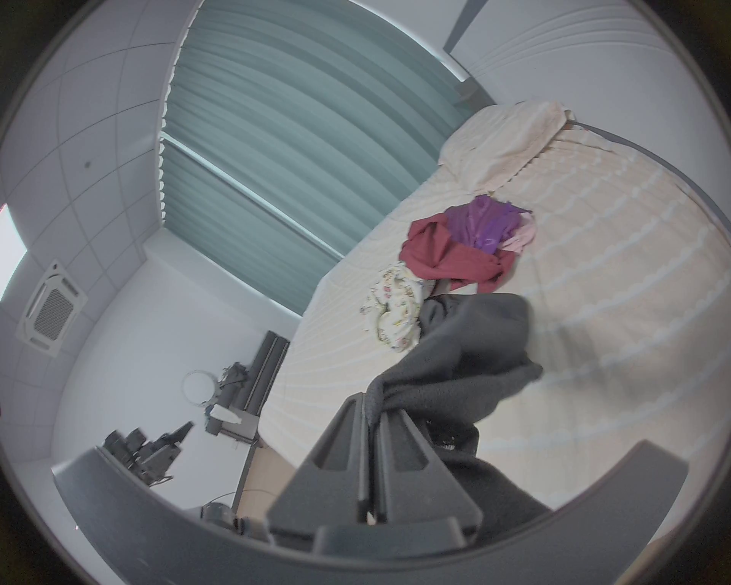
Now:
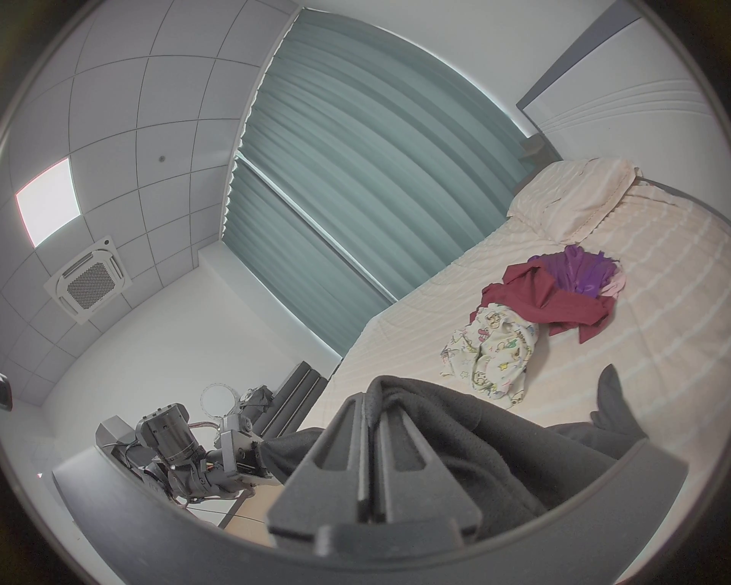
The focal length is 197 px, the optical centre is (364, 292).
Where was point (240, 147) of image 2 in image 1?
[164, 128]
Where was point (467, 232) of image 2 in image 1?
[404, 183]
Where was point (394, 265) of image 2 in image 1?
[335, 223]
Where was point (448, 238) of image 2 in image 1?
[385, 191]
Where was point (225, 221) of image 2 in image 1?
[163, 206]
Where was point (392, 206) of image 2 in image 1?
[324, 164]
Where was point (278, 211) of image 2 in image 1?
[212, 185]
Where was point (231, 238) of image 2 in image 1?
[172, 223]
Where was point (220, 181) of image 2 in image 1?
[149, 168]
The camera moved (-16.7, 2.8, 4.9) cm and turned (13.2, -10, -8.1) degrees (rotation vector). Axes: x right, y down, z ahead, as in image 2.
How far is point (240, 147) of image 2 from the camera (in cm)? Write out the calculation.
Same point in image 1: (164, 128)
Lens distortion: too large to triangulate
Depth ≈ 178.1 cm
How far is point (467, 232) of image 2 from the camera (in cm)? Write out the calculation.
Same point in image 1: (404, 183)
Lens distortion: too large to triangulate
Depth ≈ 142.4 cm
